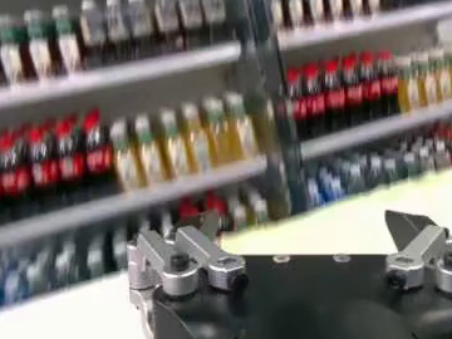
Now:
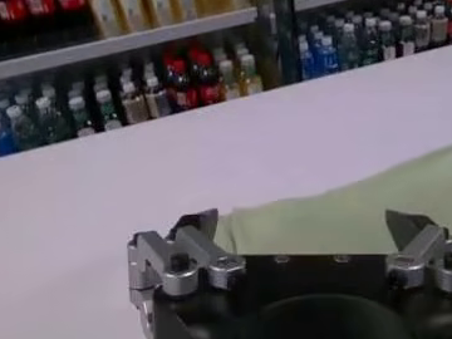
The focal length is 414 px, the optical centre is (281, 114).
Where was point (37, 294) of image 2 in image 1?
out of view
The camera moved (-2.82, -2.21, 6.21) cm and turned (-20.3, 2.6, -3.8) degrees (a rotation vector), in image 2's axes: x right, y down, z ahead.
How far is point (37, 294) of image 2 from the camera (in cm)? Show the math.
Match in image 1: out of view, so can't triangulate
Estimated depth ≈ 29.5 cm
